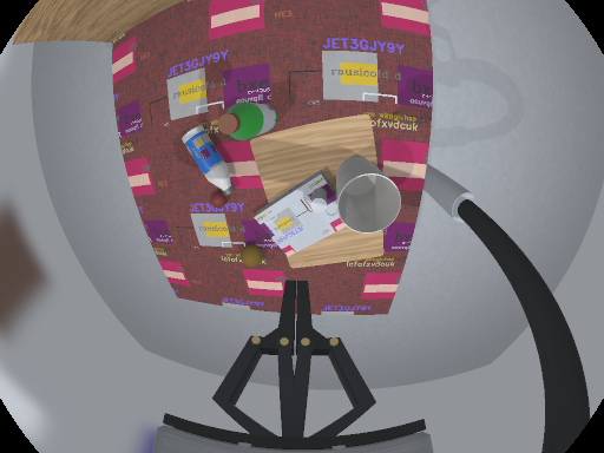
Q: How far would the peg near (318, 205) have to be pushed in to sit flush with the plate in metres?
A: roughly 0.057 m
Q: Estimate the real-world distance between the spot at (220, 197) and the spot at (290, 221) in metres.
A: roughly 0.184 m
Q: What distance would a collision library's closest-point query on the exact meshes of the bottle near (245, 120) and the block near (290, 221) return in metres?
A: roughly 0.139 m
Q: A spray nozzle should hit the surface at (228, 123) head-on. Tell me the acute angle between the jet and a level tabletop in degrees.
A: roughly 89°
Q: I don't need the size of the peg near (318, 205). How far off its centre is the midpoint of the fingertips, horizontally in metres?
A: roughly 0.068 m
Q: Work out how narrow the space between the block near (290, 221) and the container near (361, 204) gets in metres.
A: roughly 0.011 m
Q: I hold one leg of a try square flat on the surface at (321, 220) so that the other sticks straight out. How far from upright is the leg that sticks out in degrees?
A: roughly 1°
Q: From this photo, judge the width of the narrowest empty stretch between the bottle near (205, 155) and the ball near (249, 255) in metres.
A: roughly 0.152 m
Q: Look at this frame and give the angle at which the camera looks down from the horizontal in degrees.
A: roughly 59°
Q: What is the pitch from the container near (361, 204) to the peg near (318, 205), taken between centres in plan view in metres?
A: roughly 0.091 m
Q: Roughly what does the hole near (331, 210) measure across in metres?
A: roughly 0.027 m
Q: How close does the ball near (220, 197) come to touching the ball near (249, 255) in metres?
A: roughly 0.126 m
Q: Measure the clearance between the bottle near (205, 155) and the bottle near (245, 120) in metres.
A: roughly 0.095 m
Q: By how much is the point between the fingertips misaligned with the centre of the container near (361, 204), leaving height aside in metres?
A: roughly 0.099 m
